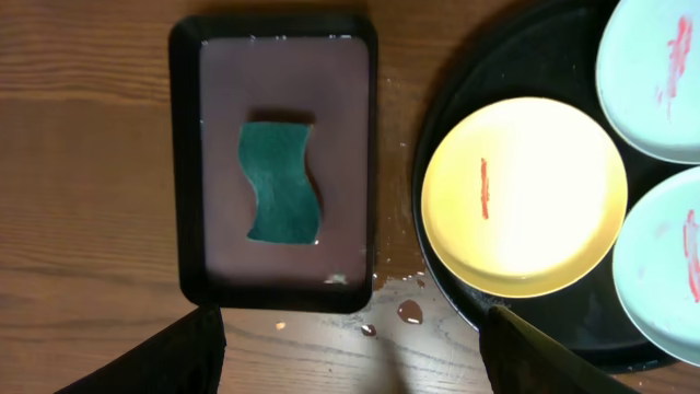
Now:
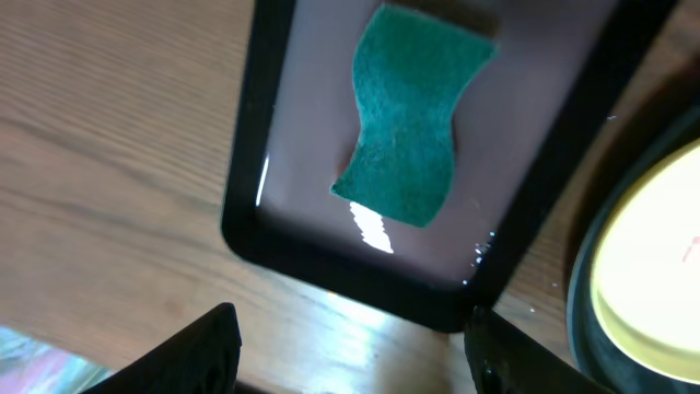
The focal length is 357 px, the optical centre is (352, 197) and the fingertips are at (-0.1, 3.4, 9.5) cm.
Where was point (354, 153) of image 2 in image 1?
[256, 211]
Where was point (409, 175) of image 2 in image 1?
[289, 212]
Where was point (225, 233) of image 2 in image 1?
[185, 290]
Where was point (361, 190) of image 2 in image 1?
[264, 231]
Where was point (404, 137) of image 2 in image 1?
[277, 189]
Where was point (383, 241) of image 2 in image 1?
[297, 267]
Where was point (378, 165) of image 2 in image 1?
[269, 212]
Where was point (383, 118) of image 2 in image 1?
[264, 183]
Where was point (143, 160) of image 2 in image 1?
[125, 266]
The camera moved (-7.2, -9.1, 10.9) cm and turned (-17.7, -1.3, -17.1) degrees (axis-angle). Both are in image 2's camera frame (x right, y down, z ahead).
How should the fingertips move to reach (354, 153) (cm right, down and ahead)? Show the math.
Same point in image 1: (256, 211)
Lens distortion: small
Without the rotation = (256, 211) rotated by (17.7, 1.3, 17.1) degrees = (277, 71)
Disparity in y = 71 - 153 = -82 px
Pixels from centre = 71 - 197 = -126 px
Depth = (focal length * move down - pixels from centre * move ahead) / disparity = (357 * (-9.1) - (-126) * 10.9) / (-82) = (-3248.7 - (-1373.4)) / (-82) = -1875.3 / (-82) = 22.9 cm
Right of the camera = (x - centre x) * depth / focal length = (354 - 352) * 22.9 / 357 = 0.1 cm
Down from the camera = (y - centre y) * depth / focal length = (153 - 197) * 22.9 / 357 = -2.8 cm
Offset = (right, down, depth) - fingertips = (0.1, -2.8, 22.9) - (-0.1, 3.4, 9.5) = (0.2, -6.2, 13.4) cm
Would closing now pinch that exact spot? no
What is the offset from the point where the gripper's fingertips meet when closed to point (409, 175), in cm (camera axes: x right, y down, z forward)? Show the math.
Same point in image 1: (289, 212)
Lens distortion: small
Without the rotation = (289, 212) rotated by (17.7, 1.3, 17.1) degrees = (310, 82)
Disparity in x = 310 - 409 = -99 px
Pixels from centre = 310 - 352 = -42 px
Depth = (focal length * move right - pixels from centre * move ahead) / disparity = (357 * (-7.2) - (-42) * 10.9) / (-99) = (-2570.4 - (-457.8)) / (-99) = -2112.6 / (-99) = 21.3 cm
Right of the camera = (x - centre x) * depth / focal length = (409 - 352) * 21.3 / 357 = 3.4 cm
Down from the camera = (y - centre y) * depth / focal length = (175 - 197) * 21.3 / 357 = -1.3 cm
Offset = (right, down, depth) - fingertips = (3.4, -1.3, 21.3) - (-0.1, 3.4, 9.5) = (3.5, -4.7, 11.8) cm
Would closing now pinch that exact spot? no
